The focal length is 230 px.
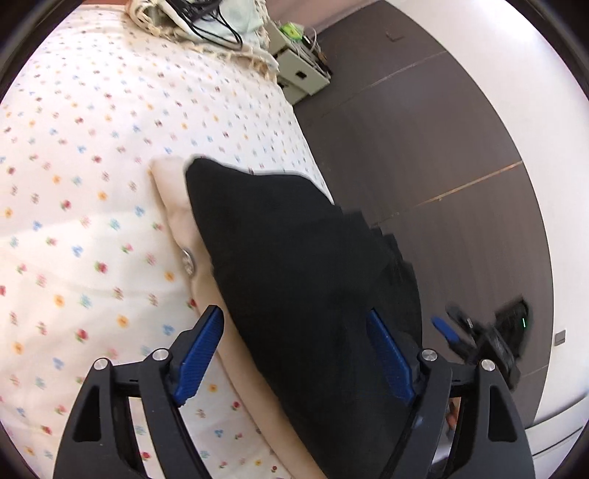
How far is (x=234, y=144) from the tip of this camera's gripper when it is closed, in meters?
0.23

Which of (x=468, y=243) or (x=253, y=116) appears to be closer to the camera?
(x=253, y=116)

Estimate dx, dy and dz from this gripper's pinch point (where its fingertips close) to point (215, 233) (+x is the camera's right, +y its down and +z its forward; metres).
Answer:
(-0.054, -0.046, 0.024)

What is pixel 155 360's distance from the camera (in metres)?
0.06

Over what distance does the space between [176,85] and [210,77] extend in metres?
0.07

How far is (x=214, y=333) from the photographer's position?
97mm

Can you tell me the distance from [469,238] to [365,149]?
28.10 inches

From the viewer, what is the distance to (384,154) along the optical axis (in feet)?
3.41

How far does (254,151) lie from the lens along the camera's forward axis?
29.4 cm

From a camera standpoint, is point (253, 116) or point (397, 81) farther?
point (397, 81)

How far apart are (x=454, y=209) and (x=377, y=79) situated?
0.82 m

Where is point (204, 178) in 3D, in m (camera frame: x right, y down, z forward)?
(-0.068, -0.055, 0.162)

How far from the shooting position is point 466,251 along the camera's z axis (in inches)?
34.99

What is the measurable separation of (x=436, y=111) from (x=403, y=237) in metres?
0.71

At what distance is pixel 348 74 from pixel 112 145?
1.37 m

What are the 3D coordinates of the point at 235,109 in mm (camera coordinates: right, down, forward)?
(-86, -211, 290)

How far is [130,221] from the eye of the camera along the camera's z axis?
0.14 metres

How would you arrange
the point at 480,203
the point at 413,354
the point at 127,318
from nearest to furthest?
the point at 413,354 → the point at 127,318 → the point at 480,203

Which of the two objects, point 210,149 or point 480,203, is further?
point 480,203

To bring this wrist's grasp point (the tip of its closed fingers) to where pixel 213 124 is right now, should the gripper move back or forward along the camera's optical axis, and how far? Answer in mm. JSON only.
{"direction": "forward", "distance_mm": 122}

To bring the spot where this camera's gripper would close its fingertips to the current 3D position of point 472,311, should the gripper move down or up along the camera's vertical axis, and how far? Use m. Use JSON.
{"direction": "down", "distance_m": 0.290}

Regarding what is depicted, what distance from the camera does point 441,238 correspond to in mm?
956

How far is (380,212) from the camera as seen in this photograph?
1.11 meters

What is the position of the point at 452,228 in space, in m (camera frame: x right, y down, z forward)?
(0.789, -0.105, 0.915)

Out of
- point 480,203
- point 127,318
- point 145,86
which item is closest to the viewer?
point 127,318

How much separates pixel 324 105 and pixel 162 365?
1.42 m

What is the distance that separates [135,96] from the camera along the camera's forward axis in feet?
0.55
